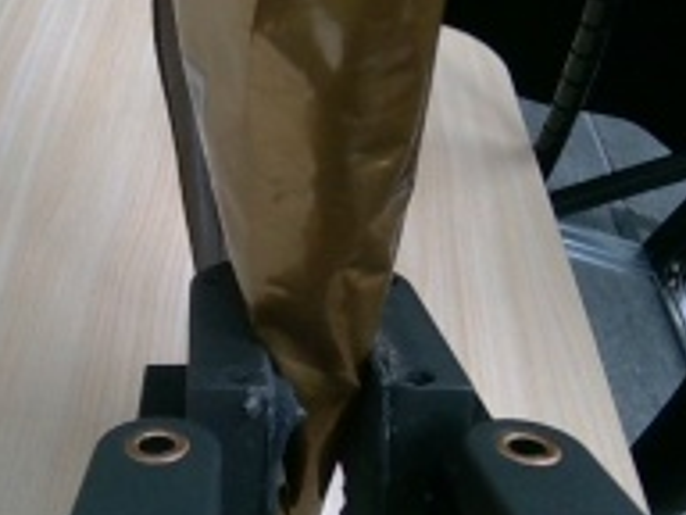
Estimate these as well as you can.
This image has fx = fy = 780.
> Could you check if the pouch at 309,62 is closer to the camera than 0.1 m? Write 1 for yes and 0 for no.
1
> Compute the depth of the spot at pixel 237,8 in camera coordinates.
That's 0.063 m.
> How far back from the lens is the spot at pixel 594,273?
About 1.447 m.
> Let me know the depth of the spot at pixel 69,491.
The camera is 0.163 m from the spot at pixel 69,491.
